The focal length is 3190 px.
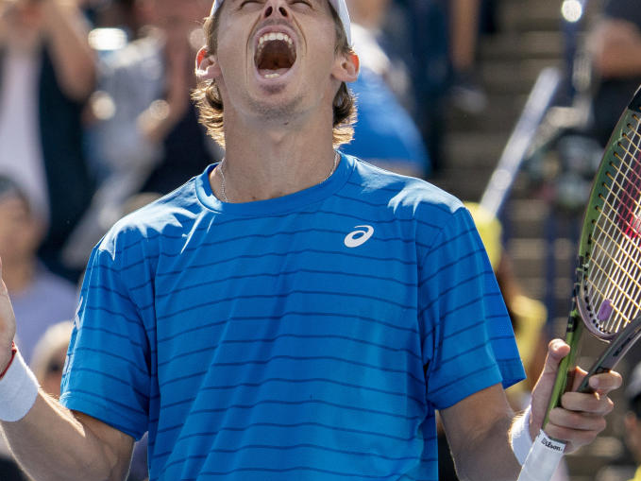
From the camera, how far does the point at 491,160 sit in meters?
20.2

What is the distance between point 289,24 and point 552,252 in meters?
9.78

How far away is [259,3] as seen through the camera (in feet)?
21.2

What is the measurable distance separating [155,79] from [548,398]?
9684 mm

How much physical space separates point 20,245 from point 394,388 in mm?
8389

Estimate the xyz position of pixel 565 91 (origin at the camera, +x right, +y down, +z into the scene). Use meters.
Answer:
(1.31, -0.80, 17.01)

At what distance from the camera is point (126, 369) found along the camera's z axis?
6.19 m

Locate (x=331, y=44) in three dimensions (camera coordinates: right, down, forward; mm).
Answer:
(23, -398, 6486)

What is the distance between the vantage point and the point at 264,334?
5958 mm

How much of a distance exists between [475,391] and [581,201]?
9.67 metres

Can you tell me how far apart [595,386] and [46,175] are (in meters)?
9.91

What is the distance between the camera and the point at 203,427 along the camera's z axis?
593 cm

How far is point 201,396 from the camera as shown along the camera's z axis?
594 centimetres

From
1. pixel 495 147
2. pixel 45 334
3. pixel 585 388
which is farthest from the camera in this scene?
pixel 495 147

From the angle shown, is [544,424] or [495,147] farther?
[495,147]

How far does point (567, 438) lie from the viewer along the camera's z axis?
5.56 meters

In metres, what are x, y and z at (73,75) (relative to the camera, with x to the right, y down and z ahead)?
(-1.19, -0.79, 15.33)

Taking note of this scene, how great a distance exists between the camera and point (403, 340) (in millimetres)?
5982

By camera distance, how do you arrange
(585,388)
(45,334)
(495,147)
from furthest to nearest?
(495,147) → (45,334) → (585,388)

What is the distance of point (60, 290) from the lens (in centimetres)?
1413

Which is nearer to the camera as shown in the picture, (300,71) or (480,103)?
(300,71)

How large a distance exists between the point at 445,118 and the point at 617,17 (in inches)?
213
